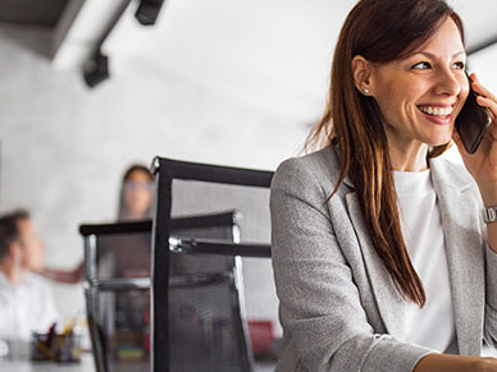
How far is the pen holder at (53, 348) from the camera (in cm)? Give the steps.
Opposite edges: (32, 348), (79, 348)
True size ≈ 15.7 cm
Apparent size = 79 - 32 = 47 px
Focal length ≈ 900 px
Distance from the camera = focal length * true size / apparent size = 900 * 15.7 / 47 = 300.6 cm
